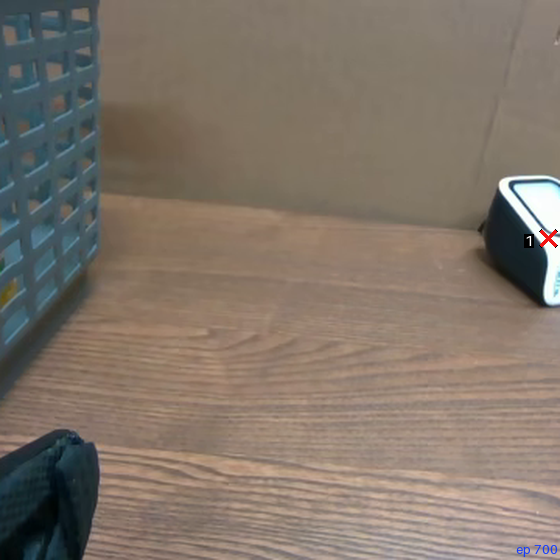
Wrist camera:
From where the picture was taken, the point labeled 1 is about 0.465 m away.
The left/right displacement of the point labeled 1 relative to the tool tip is 0.202 m to the right.
